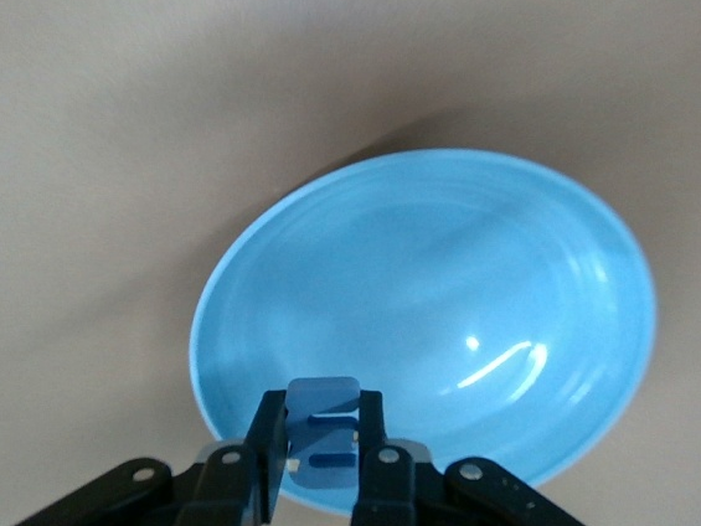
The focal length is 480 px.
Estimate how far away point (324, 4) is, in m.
0.164
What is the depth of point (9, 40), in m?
0.162
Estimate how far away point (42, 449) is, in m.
0.241
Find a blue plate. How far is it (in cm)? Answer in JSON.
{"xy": [464, 280], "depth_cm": 20.5}
